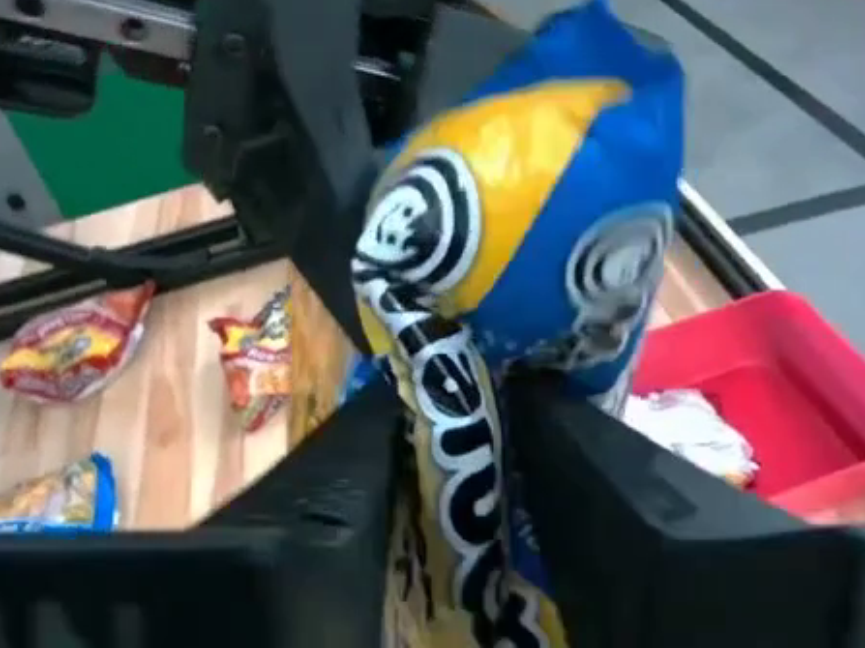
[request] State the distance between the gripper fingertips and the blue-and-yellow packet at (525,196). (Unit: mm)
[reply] ~44 millimetres
